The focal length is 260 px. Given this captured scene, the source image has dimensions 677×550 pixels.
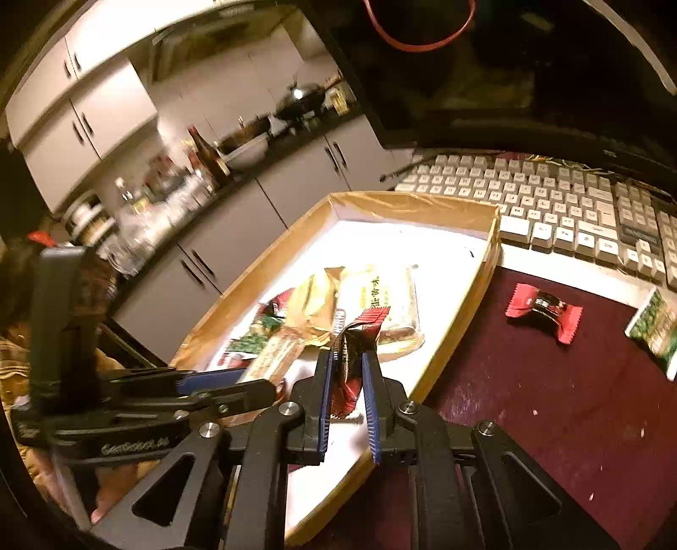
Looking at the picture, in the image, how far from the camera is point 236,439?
0.220 feet

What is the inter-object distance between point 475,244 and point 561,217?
0.335ft

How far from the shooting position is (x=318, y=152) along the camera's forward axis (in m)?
1.03

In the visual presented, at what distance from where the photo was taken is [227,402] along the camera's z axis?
0.400 feet

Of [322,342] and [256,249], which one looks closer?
[322,342]

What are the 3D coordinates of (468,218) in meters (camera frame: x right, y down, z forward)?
(0.122, -0.071, 0.229)

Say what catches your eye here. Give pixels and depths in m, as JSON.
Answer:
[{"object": "maroon cloth", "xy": [549, 402], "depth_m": 0.120}, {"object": "red-and-dark candy", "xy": [353, 359], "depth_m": 0.123}]

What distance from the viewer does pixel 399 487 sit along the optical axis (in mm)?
128

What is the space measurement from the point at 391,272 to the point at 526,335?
0.420ft

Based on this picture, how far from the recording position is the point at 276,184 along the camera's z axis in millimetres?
957

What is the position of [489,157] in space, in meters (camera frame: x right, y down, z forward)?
(0.188, -0.172, 0.267)

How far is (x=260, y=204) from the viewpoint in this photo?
0.94 meters

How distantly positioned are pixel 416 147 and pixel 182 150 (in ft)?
4.17

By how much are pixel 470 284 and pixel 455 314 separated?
1.03 inches

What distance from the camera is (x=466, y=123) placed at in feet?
0.87

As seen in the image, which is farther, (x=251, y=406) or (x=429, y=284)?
(x=429, y=284)

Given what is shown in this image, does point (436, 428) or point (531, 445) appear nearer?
point (436, 428)

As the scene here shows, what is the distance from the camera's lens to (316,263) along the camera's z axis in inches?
12.40
